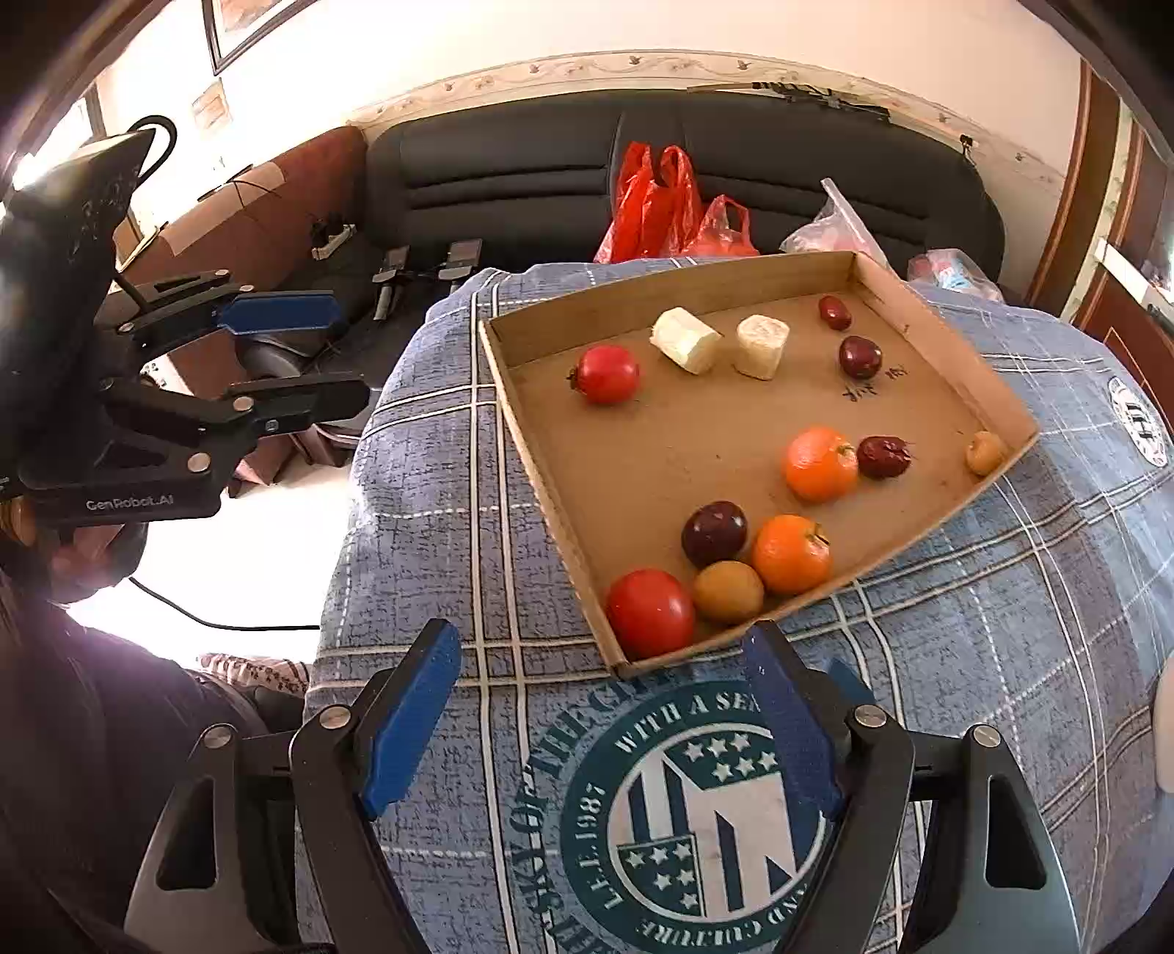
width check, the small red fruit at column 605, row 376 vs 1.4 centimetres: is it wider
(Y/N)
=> Y
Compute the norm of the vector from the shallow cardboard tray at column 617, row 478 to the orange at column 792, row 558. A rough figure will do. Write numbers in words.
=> Nine centimetres
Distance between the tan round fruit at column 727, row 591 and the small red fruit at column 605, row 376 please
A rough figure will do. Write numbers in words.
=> Twelve centimetres
